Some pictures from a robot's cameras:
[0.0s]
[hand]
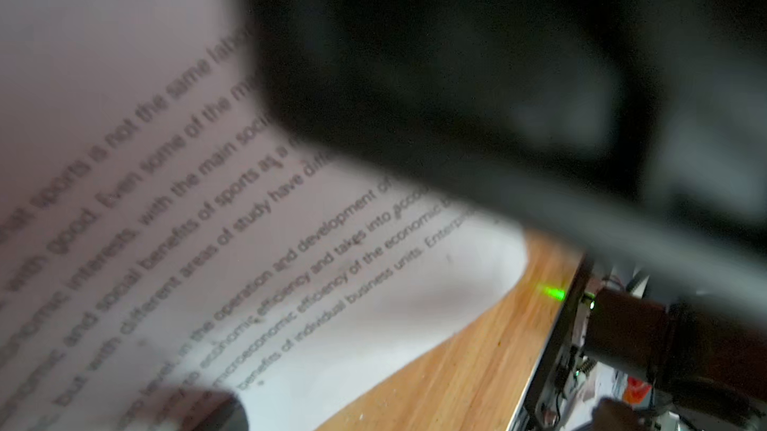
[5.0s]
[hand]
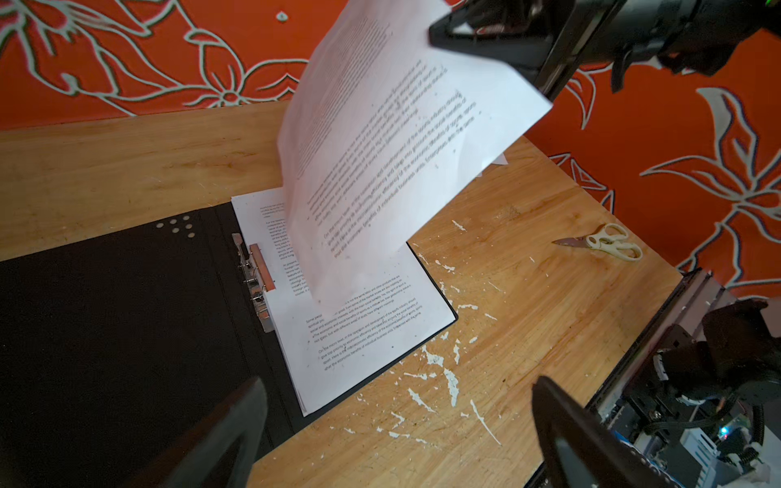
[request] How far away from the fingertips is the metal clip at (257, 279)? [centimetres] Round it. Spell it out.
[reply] Thirty-one centimetres
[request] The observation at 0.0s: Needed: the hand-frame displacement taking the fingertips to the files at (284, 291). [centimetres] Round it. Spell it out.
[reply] Four centimetres to the left, two centimetres up and two centimetres forward
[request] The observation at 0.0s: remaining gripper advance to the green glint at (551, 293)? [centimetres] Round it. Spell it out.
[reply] Fifteen centimetres
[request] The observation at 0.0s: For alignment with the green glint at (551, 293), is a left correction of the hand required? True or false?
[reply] False
